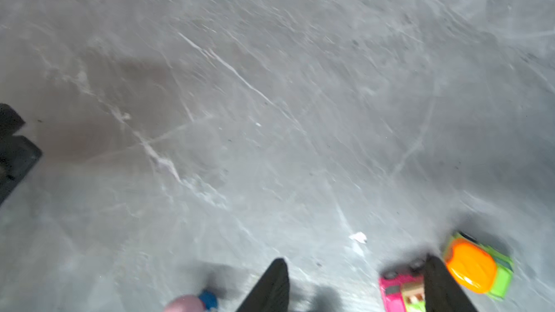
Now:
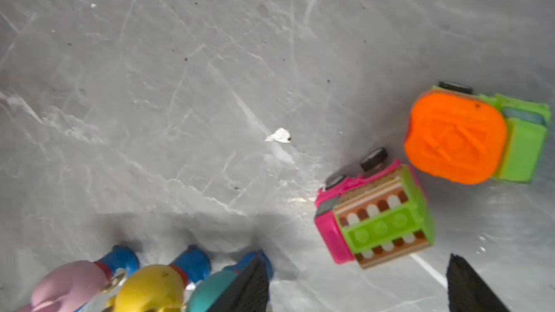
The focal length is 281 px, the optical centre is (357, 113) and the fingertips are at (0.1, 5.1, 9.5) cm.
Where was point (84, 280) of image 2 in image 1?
[198, 311]
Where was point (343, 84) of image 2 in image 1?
[406, 217]
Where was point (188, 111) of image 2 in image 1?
[301, 205]
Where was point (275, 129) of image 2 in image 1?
[357, 232]
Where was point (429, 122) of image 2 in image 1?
[461, 255]
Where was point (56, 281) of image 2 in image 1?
[185, 307]
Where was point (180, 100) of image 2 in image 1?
[297, 197]
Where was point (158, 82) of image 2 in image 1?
[286, 182]
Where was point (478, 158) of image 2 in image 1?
[482, 281]
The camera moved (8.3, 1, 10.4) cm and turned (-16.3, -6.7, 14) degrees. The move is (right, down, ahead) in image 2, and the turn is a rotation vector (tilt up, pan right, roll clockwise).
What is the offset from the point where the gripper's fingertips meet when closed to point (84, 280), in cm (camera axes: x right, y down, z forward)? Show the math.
In image 1: (198, 311)
Lens distortion: small
Corrected for the turn = (198, 311) rotated by (16.3, 6.7, -14) degrees = (291, 226)
Disparity in x = 291 - 84 = 207 px
Pixels from centre = 291 - 357 = -66 px
Depth = (focal length * move right - pixels from centre * move ahead) / disparity = (281 * 8.3 - (-66) * 10.4) / 207 = (2332.3 - (-686.4)) / 207 = 3018.7 / 207 = 14.6 cm
Right of the camera: about -14.2 cm
Down from the camera: about 8.1 cm
From the fingertips = (right, down, depth) - fingertips = (-14.2, 8.1, 14.6) - (0.1, 5.1, 9.5) = (-14.3, 3.0, 5.1) cm
Between the fingers? no
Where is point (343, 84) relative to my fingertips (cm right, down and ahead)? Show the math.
In image 1: (406, 217)
Lens distortion: small
Corrected for the turn = (406, 217) rotated by (16.3, 6.7, -14) degrees = (451, 117)
Disparity in x = 451 - 343 = 108 px
Pixels from centre = 451 - 357 = 94 px
Depth = (focal length * move right - pixels from centre * move ahead) / disparity = (281 * 8.3 - 94 * 10.4) / 108 = (2332.3 - 977.6) / 108 = 1354.7 / 108 = 12.5 cm
Right of the camera = (x - centre x) * depth / focal length = (343 - 357) * 12.5 / 281 = -0.6 cm
Down from the camera = (y - centre y) * depth / focal length = (84 - 113) * 12.5 / 281 = -1.3 cm
From the fingertips = (right, down, depth) - fingertips = (-0.6, -1.3, 12.5) - (0.1, 5.1, 9.5) = (-0.7, -6.4, 3.0) cm
Between the fingers? no
